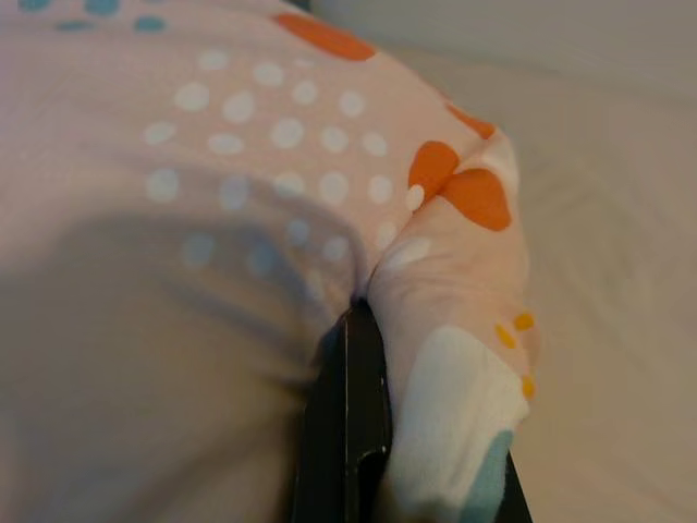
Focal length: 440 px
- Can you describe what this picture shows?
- A black gripper is pinching a fold of pale pink fabric patterned with white dots and orange, yellow and blue shapes, with a plain pale surface beside it.
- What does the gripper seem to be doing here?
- It seems to be grasping a piece of patterned fabric, perhaps to move or fold it.
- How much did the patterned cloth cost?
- The photo doesn't show its price, so I can't tell.
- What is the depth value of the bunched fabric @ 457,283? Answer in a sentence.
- I'd estimate 90 millimetres.
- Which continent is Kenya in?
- Kenya is in Africa.
